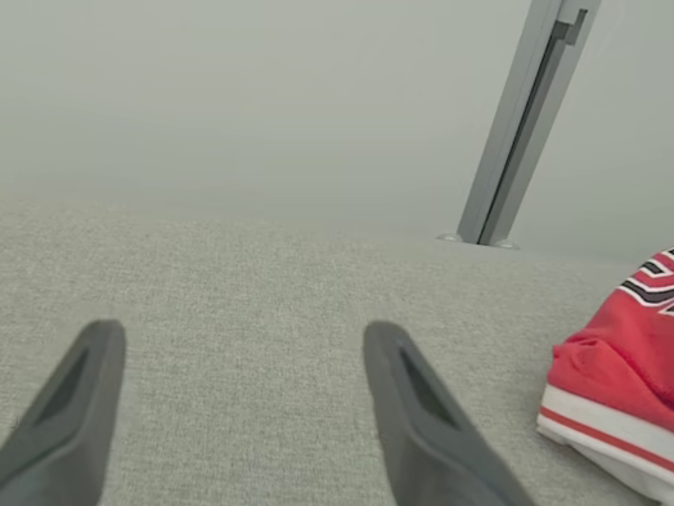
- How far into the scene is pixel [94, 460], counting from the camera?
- The distance between the lens and pixel [94, 460] is 3 in.
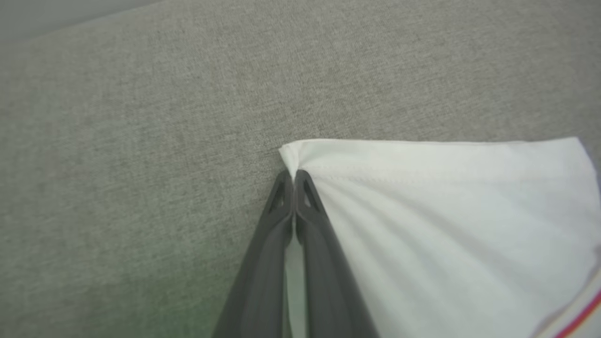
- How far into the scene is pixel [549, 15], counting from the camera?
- The distance between the lens and pixel [549, 15] is 5 in.
